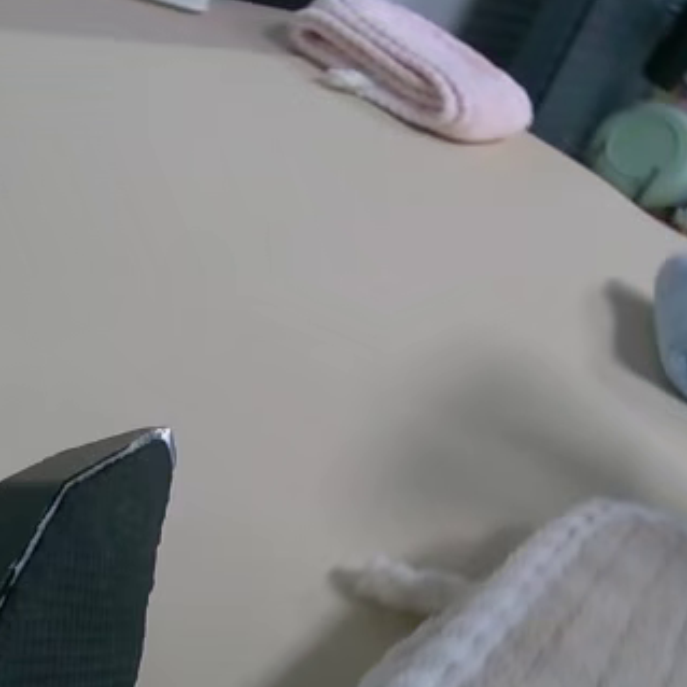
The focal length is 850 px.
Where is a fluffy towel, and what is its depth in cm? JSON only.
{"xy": [382, 54], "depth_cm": 58.4}
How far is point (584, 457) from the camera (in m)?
0.31
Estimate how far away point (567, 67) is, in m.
1.07
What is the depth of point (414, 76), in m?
0.58
